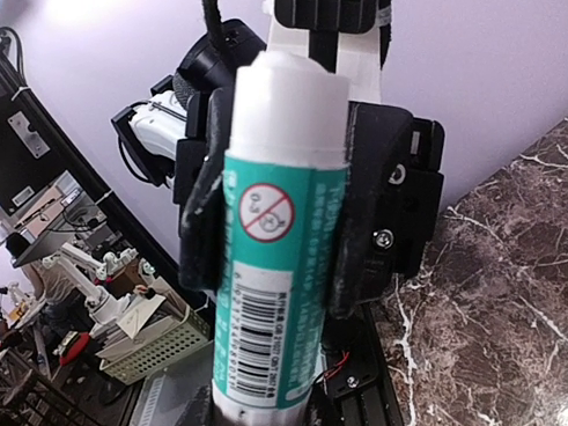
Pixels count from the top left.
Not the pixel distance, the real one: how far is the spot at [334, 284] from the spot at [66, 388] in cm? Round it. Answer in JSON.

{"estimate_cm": 406}

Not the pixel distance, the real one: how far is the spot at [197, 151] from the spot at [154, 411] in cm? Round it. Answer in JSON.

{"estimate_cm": 69}

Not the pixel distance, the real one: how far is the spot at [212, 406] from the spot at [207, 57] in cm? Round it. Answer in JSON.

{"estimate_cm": 19}

